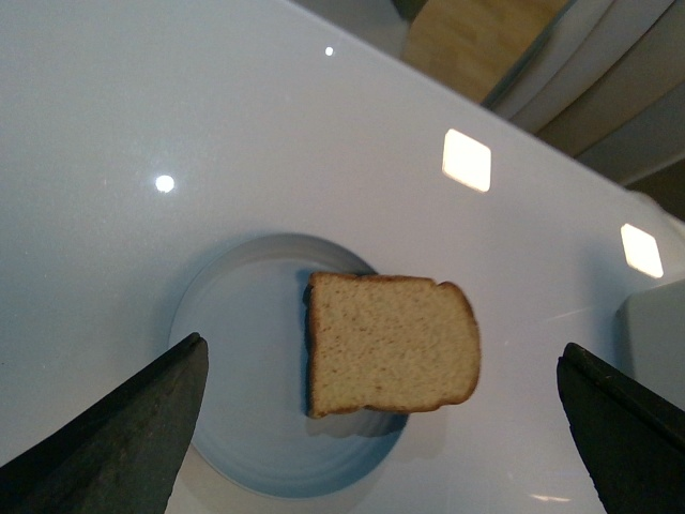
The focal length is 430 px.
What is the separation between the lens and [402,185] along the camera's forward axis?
1.586 feet

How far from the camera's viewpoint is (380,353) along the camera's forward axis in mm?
343

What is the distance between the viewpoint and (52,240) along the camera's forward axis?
0.309 metres

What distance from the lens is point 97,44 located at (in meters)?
0.390

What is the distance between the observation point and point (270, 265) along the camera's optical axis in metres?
0.367

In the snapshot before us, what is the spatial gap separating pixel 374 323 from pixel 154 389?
28.2 cm

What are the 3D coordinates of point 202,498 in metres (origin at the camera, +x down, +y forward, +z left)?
(0.156, 0.281, 0.092)

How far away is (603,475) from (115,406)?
94 millimetres

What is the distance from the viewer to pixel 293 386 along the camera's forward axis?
0.334 meters

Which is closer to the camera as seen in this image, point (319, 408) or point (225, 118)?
point (319, 408)

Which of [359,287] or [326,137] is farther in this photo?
[326,137]

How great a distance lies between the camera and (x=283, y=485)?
0.973 ft

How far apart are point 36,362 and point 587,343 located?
1.781 ft

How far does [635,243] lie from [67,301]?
731mm

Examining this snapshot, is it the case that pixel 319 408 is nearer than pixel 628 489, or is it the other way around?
pixel 628 489

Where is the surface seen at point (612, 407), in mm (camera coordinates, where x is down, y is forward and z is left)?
(28, 82, -52)

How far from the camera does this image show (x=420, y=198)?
486 mm

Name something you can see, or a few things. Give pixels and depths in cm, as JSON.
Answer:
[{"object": "plate", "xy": [241, 364], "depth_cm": 32.3}]
